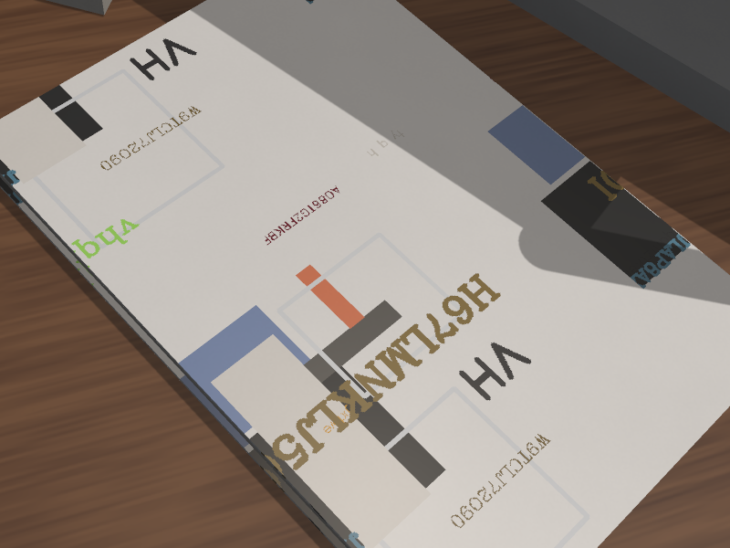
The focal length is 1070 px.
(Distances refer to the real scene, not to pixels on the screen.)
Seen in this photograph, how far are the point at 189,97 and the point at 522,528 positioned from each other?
0.14 metres

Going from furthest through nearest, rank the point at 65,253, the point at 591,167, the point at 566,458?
the point at 591,167, the point at 65,253, the point at 566,458

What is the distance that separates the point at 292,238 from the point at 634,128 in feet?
0.35

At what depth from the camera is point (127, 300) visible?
24.7 centimetres

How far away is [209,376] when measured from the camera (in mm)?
239

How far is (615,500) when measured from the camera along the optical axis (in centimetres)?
23.4

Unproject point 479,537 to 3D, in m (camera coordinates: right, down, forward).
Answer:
(0.024, 0.056, 0.227)

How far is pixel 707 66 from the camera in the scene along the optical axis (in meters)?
0.30

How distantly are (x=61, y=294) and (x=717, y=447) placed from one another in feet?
0.53

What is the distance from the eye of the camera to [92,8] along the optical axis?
0.987 ft

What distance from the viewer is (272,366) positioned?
0.24 m

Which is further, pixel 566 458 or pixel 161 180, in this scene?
pixel 161 180

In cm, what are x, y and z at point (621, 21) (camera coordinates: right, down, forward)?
(7.3, -7.2, 30.5)

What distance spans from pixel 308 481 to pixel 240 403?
24 mm

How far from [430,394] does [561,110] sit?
0.10 meters

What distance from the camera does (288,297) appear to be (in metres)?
0.25

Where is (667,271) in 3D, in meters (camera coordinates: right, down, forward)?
(0.076, -0.001, 0.267)

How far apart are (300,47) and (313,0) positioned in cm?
1.8

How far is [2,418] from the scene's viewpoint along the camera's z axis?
23.9 centimetres

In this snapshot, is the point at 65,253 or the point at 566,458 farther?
the point at 65,253

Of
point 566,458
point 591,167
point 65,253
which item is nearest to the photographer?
point 566,458

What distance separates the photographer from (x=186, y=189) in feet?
0.87
